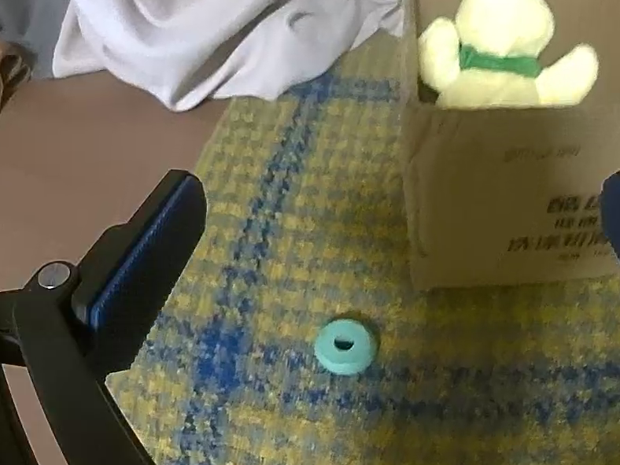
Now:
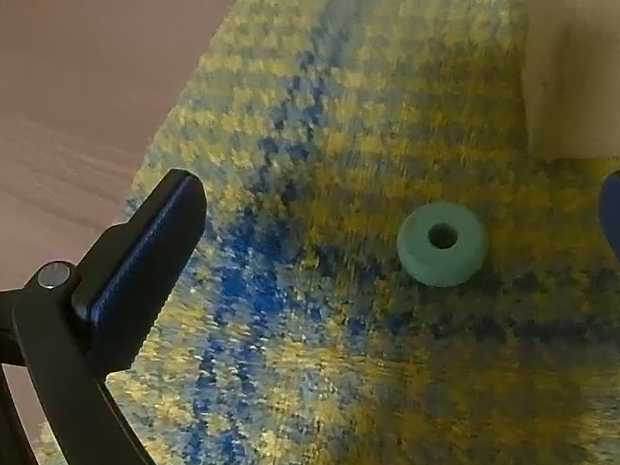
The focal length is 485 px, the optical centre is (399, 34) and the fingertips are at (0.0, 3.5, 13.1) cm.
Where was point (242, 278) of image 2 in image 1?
[212, 363]
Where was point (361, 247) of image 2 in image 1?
[292, 346]
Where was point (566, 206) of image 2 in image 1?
[437, 323]
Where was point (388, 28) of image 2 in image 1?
[319, 179]
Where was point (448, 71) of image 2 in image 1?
[362, 217]
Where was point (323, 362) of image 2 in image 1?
[266, 419]
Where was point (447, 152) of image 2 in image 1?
[354, 282]
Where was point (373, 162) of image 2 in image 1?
[302, 287]
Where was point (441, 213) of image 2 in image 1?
[343, 327]
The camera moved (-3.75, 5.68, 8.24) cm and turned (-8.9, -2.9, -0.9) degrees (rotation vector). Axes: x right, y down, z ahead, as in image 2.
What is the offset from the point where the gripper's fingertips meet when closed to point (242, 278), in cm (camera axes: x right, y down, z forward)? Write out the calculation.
Same point in image 1: (212, 363)
Lens distortion: too large to triangulate
Depth ~ 17.3 cm
Right of the camera ~ -6.4 cm
Down from the camera ~ 10.0 cm
Offset = (right, down, depth) - fingertips = (-6.4, 10.0, 17.3) - (0.0, 3.5, 13.1) = (-6.4, 6.5, 4.2) cm
If I closed now, would that point be between the fingertips? no
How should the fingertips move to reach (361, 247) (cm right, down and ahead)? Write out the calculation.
Same point in image 1: (292, 346)
Lens distortion: too large to triangulate
Depth ~ 18.3 cm
Right of the camera ~ -1.6 cm
Down from the camera ~ 8.6 cm
Offset = (right, down, depth) - fingertips = (-1.6, 8.6, 18.3) - (0.0, 3.5, 13.1) = (-1.6, 5.1, 5.2) cm
If I closed now, would that point be between the fingertips? no
